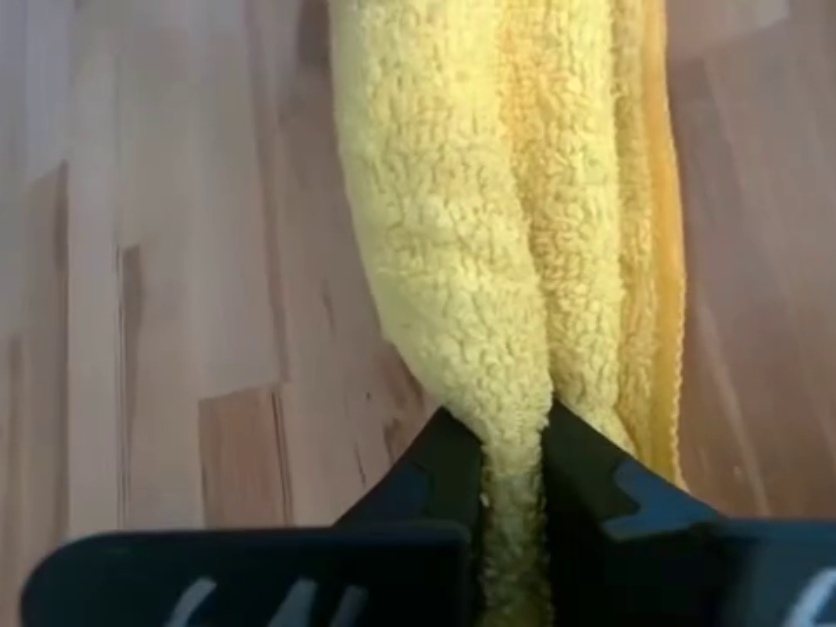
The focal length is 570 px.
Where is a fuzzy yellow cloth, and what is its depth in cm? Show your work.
Pixel: (505, 148)
Endpoints: (380, 316), (681, 293)
Apparent size = √((681 − 380)² + (316 − 293)²) = 302 px
Real size ≈ 5.5 cm
Distance = focal length × real size / apparent size = 570 × 5.5 / 302 = 10.4 cm
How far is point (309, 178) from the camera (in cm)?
16.2
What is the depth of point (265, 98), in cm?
17.5
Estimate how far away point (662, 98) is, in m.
0.108
